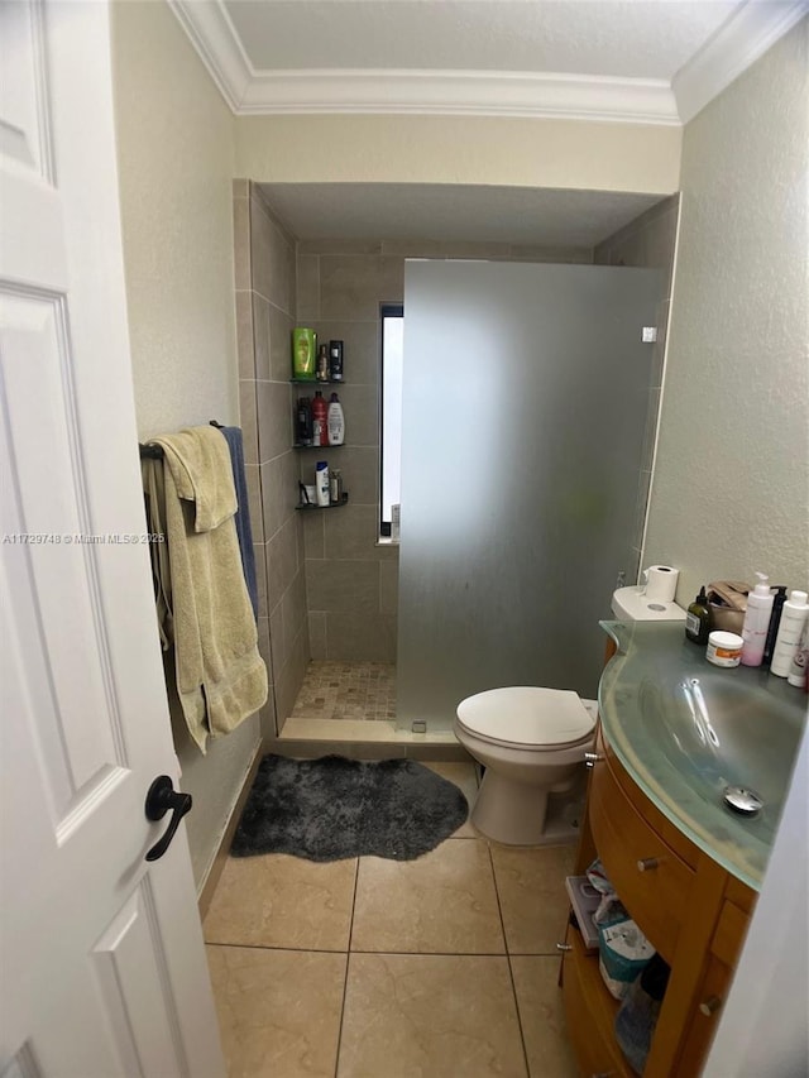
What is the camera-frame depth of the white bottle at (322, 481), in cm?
254.5
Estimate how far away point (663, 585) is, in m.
1.678
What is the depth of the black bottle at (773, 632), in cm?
118.4
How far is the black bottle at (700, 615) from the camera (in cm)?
134.7
